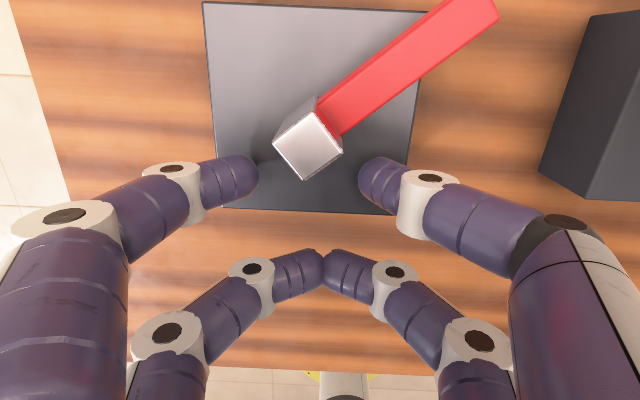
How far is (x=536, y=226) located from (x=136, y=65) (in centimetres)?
28.6

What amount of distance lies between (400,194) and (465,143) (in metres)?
0.157

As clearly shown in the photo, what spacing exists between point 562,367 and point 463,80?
9.47 inches

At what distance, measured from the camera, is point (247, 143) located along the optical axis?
0.198 metres

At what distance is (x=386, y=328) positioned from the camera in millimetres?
367

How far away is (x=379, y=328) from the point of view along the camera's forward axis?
367 mm

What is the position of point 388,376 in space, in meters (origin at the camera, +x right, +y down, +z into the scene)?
(0.320, 0.823, 1.514)

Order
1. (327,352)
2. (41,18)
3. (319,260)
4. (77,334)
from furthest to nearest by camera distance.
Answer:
(327,352), (41,18), (319,260), (77,334)

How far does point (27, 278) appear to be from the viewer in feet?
0.250

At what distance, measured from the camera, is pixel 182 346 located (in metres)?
0.132

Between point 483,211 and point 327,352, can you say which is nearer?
point 483,211

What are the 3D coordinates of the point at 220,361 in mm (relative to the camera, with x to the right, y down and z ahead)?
(-121, 197, 395)

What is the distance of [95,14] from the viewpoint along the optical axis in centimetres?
24.1

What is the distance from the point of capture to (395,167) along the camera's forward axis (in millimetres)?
165

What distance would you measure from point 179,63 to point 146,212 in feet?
0.575

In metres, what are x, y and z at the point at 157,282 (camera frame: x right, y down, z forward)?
(-0.173, 0.088, 0.346)

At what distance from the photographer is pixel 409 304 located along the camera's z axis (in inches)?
6.31

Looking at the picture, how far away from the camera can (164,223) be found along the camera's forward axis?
0.135m

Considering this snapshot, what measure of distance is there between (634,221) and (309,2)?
351 millimetres

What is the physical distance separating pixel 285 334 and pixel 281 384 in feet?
4.567

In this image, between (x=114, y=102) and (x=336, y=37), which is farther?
(x=114, y=102)

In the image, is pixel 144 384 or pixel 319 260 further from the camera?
pixel 319 260

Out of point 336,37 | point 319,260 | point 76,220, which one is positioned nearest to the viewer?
point 76,220
